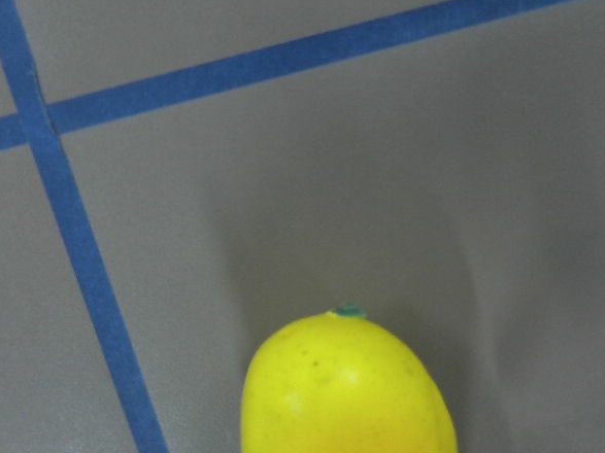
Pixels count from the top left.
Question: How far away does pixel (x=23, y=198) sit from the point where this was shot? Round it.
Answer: approx. 0.15 meters

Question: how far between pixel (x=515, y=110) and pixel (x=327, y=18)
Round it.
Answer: approx. 0.07 meters

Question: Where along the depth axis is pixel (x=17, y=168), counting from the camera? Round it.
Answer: approx. 0.15 meters

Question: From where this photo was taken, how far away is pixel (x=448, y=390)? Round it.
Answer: approx. 0.17 meters

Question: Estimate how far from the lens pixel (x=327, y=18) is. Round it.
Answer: approx. 0.15 meters

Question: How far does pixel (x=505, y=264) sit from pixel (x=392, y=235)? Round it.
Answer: approx. 0.04 meters

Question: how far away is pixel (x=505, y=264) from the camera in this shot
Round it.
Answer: approx. 0.16 meters

